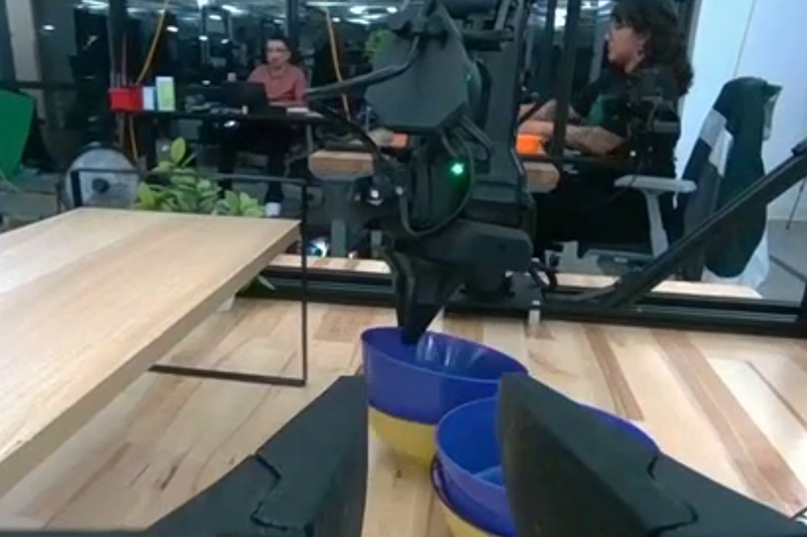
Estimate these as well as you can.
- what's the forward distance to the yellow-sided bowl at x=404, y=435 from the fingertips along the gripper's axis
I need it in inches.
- 10.5 in
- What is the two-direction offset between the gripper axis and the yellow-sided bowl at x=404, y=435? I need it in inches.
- right by 0.2 in / down by 6.9 in
